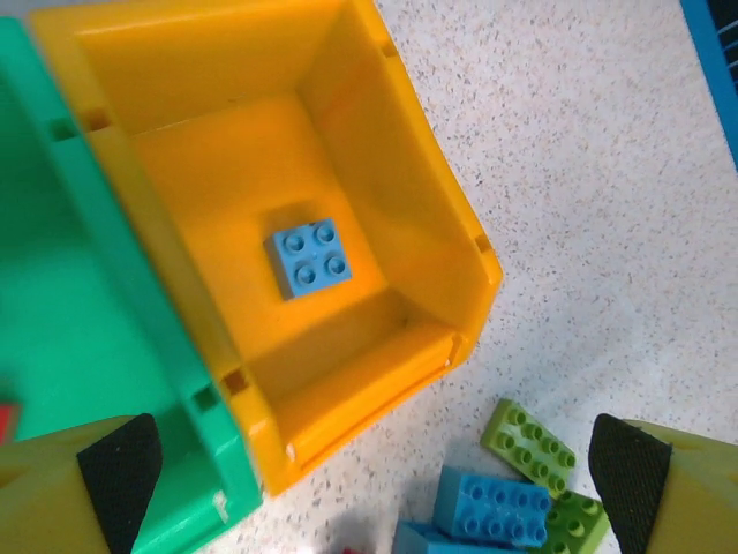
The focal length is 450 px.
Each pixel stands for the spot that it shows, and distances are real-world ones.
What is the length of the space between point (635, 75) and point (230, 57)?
360 mm

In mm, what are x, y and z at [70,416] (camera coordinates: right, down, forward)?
(-122, 57, 182)

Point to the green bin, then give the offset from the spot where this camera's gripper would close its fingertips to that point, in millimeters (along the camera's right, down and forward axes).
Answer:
(68,300), offset (-127, -24, 93)

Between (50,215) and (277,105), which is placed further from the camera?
(277,105)

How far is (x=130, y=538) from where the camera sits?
0.085 metres

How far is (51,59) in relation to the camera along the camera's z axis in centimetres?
12.9

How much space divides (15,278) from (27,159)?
4.8 cm

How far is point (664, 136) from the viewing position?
389mm

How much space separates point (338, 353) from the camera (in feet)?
0.769

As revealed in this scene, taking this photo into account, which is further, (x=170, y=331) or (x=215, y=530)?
(x=215, y=530)

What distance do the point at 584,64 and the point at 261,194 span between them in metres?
0.290

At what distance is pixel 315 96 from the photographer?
229 mm

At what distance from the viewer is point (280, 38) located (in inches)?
7.34

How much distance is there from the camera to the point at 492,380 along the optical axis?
0.277 metres

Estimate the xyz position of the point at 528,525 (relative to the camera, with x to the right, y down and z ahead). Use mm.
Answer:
(90, 140, 250)

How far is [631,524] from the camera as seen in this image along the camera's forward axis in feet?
0.263

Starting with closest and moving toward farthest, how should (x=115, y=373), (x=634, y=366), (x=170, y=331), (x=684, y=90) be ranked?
(x=170, y=331), (x=115, y=373), (x=634, y=366), (x=684, y=90)

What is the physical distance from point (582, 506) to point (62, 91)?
12.62 inches

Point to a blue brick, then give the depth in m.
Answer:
[492, 507], 0.242 m
